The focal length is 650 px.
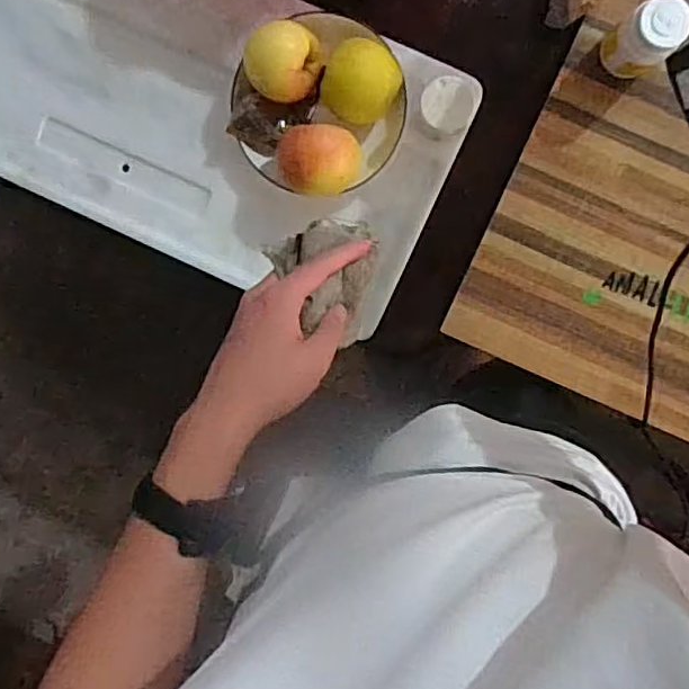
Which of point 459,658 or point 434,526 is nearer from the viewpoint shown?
point 459,658

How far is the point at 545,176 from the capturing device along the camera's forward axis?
2.177ft

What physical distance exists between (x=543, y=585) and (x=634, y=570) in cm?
5.1

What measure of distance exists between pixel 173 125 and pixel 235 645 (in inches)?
21.14

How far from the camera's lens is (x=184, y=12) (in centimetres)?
65.4

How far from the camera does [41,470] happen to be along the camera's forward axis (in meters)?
1.64

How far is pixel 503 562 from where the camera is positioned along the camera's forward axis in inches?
15.61

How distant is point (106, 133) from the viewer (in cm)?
68.9

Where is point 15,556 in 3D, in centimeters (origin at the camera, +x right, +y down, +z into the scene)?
(-82.6, 52.5, 167.0)

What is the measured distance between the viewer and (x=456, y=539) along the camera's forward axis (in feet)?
1.36

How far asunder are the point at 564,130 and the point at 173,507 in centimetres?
52.0

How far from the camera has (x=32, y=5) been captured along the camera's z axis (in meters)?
0.67

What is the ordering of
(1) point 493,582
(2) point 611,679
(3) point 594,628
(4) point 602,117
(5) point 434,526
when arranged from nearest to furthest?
(2) point 611,679, (3) point 594,628, (1) point 493,582, (5) point 434,526, (4) point 602,117

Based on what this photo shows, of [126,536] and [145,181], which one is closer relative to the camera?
[126,536]

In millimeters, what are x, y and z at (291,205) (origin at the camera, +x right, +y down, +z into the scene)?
(-57, -150, 686)

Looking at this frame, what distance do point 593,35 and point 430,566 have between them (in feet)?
1.77

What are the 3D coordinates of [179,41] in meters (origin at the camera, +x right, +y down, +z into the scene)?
(-0.173, -0.319, 0.660)

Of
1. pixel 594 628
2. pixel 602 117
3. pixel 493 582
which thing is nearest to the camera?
pixel 594 628

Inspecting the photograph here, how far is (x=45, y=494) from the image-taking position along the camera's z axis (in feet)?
5.37

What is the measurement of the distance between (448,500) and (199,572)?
17.5 cm

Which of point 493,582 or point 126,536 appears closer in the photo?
point 493,582

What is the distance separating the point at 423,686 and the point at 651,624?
10.3 cm

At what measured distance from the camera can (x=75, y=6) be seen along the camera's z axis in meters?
0.67
